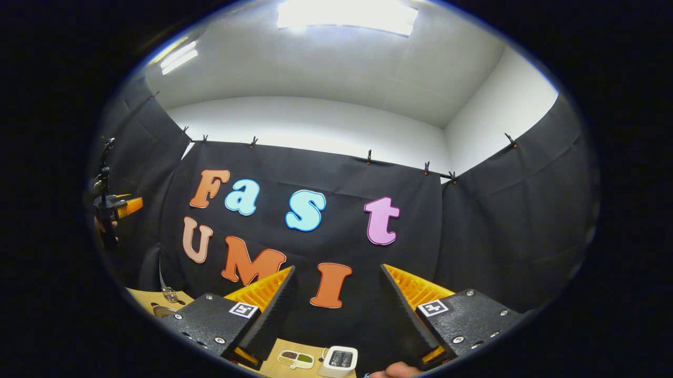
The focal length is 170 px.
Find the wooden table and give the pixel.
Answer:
[142,296]

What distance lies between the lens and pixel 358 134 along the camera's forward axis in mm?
1730

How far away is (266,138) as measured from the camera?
172.8cm

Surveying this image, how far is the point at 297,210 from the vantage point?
66.7cm

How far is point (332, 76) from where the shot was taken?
1496mm

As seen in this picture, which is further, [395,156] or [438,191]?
[395,156]

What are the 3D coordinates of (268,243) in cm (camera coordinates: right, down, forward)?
(-28.6, 24.0, 63.0)

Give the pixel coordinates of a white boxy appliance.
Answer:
[339, 361]

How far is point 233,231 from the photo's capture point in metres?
0.639

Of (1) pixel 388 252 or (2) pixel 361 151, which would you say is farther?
(2) pixel 361 151

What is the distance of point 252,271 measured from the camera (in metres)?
0.588

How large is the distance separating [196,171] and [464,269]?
1520 millimetres

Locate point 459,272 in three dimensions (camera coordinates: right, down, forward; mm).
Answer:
(528, 392, 505)

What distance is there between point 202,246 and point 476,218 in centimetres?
131.0

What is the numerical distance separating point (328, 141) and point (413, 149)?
95.4cm

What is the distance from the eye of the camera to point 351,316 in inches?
21.39

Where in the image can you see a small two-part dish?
(296, 358)

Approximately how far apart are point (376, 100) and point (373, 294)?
2195 mm

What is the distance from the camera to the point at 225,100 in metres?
1.800

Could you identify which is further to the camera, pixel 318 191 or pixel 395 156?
pixel 395 156
